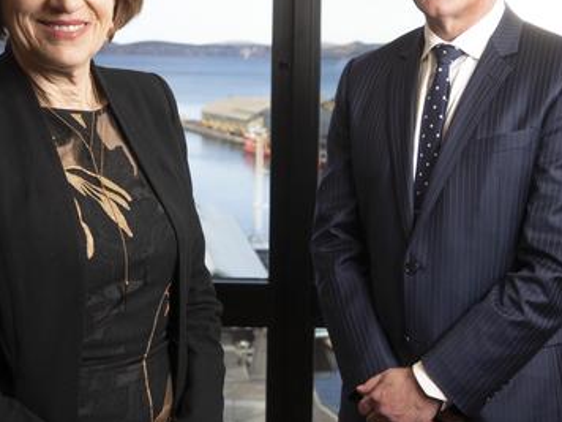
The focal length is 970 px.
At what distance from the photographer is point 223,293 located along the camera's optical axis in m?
2.67

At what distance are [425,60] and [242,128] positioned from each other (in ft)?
2.71

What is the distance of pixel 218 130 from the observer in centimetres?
267

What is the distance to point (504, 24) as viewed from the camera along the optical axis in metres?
1.86

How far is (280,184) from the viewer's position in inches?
103

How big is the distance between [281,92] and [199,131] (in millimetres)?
265

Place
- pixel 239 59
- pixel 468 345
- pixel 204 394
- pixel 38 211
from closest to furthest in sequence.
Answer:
1. pixel 38 211
2. pixel 204 394
3. pixel 468 345
4. pixel 239 59

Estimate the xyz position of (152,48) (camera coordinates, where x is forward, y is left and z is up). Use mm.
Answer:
(2608, 345, 436)

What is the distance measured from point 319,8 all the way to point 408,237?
93 centimetres

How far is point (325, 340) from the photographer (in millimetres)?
2750

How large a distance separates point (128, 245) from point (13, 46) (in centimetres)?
31

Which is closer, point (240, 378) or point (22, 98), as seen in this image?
point (22, 98)

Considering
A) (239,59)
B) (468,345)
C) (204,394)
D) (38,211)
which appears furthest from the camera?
(239,59)

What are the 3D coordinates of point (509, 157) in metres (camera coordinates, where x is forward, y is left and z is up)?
(1.75, -0.41, 0.10)

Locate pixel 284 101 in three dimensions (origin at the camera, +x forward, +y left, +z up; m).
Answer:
(2.58, -0.01, 0.29)

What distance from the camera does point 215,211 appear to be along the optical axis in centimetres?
270

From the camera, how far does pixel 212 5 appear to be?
2577 mm

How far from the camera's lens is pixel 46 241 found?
3.90ft

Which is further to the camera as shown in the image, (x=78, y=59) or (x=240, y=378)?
(x=240, y=378)

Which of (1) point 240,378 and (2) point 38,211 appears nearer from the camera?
(2) point 38,211

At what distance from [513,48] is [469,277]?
1.44 ft

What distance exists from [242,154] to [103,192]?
139 cm

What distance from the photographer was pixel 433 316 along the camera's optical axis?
1.79 meters
